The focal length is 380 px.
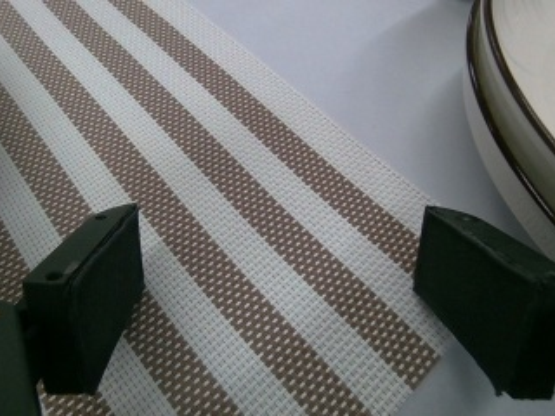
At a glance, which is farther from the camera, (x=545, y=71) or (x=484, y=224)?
(x=545, y=71)

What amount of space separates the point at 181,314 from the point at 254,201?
0.039 metres

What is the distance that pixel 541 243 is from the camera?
3.57 inches

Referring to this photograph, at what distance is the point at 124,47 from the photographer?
0.144 meters

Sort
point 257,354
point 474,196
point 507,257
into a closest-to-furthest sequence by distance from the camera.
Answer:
1. point 507,257
2. point 257,354
3. point 474,196

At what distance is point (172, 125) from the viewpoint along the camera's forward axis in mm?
126

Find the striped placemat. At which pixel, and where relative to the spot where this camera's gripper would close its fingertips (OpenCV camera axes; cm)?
(243,182), offset (-1.1, -1.5, 0.3)

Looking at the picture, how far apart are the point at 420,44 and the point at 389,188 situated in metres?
0.074

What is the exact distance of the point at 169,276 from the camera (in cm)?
10.0

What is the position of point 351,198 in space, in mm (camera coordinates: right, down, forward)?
(22, -3, 117)

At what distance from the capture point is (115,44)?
0.145 m

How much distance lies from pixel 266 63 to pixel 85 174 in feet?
0.258

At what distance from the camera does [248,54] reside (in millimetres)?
146

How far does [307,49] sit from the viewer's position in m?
0.151

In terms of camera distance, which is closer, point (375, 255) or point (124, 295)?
point (124, 295)

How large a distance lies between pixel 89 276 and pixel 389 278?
7.7cm

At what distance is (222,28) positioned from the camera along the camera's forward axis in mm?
154

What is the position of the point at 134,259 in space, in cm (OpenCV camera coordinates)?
(-3.3, 1.2, 8.4)
